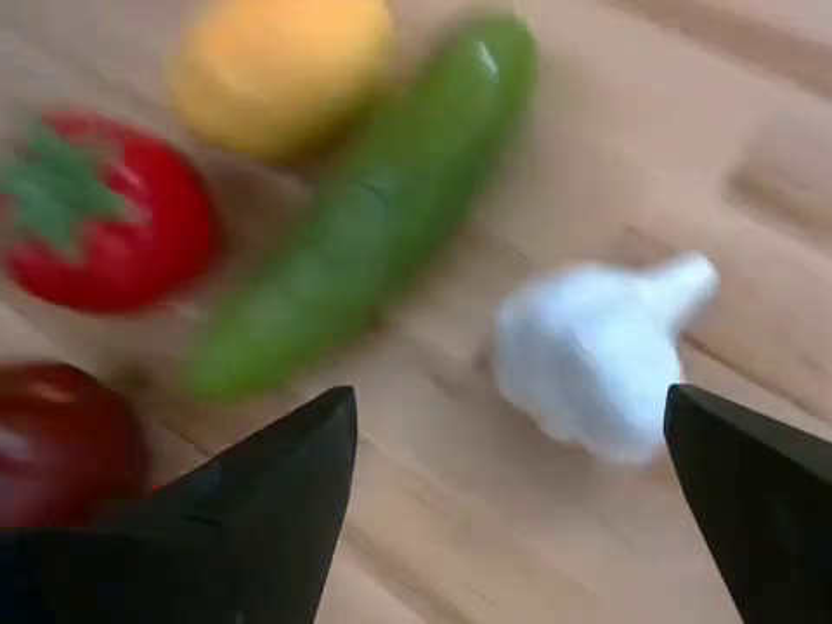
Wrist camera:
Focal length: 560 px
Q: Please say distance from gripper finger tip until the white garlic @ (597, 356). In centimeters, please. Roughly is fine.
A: 5
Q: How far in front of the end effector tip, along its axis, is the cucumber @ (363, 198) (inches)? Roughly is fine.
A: 3
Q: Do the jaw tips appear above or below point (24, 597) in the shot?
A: above
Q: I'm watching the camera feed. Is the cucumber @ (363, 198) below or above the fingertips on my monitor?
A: above
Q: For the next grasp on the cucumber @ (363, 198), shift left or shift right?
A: left
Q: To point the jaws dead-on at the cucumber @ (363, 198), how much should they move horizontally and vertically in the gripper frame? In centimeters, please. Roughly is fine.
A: left 4, up 3
